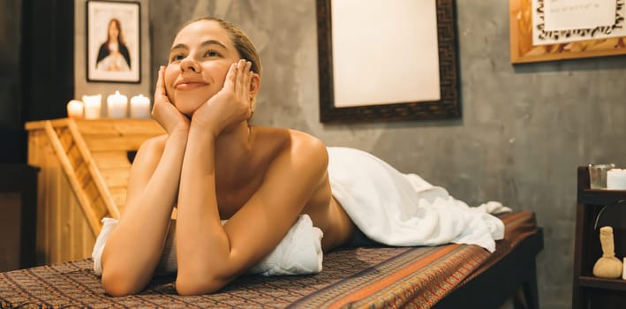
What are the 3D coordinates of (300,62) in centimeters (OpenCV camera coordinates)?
(-7, -55, 330)

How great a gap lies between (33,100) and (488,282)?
9.48ft

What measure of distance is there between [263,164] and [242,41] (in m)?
0.33

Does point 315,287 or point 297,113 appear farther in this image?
point 297,113

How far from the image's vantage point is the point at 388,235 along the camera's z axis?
1912mm

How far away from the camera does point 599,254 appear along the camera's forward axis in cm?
215

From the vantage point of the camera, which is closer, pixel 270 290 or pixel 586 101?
pixel 270 290

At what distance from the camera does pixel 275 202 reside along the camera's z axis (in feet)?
4.33

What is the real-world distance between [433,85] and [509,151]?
510 millimetres

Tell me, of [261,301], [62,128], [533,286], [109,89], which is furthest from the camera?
[109,89]

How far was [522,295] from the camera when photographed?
8.53 ft

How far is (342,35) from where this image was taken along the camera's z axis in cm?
314

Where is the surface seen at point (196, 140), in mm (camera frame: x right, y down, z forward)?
(-270, -32, 1271)

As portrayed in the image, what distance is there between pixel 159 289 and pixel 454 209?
4.01ft

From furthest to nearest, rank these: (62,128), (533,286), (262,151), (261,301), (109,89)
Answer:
1. (109,89)
2. (62,128)
3. (533,286)
4. (262,151)
5. (261,301)

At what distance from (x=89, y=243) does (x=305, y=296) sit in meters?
1.96

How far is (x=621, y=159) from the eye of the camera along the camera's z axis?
2.48m

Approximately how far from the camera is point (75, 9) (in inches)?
138

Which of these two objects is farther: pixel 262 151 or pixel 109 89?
pixel 109 89

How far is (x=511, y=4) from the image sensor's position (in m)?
2.69

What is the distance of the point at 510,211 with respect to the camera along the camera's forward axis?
2.62 metres

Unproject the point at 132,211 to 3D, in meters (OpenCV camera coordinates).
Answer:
(-0.41, 0.13, 1.25)

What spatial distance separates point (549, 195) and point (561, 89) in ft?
1.66
